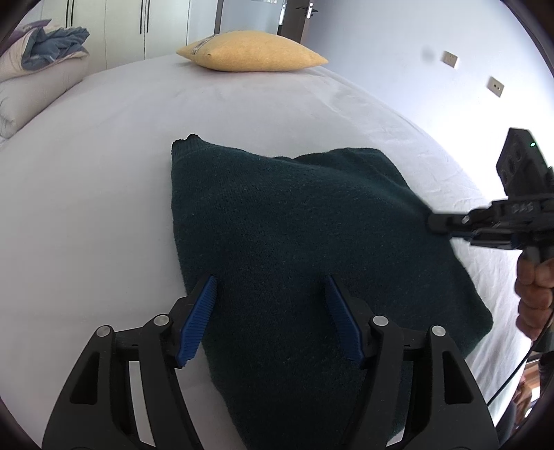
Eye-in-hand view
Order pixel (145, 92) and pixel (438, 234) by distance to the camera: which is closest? Pixel (438, 234)
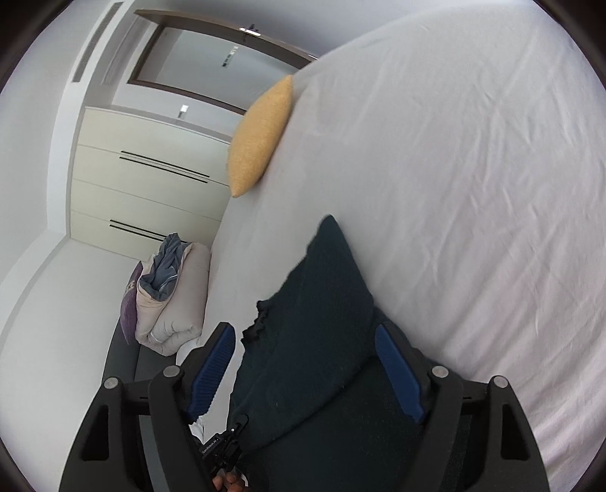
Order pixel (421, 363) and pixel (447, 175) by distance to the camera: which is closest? Pixel (421, 363)
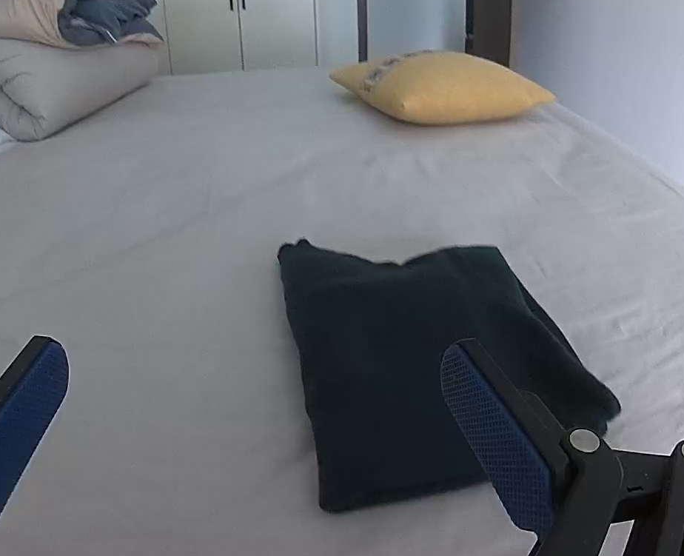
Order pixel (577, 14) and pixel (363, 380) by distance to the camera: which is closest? Pixel (363, 380)
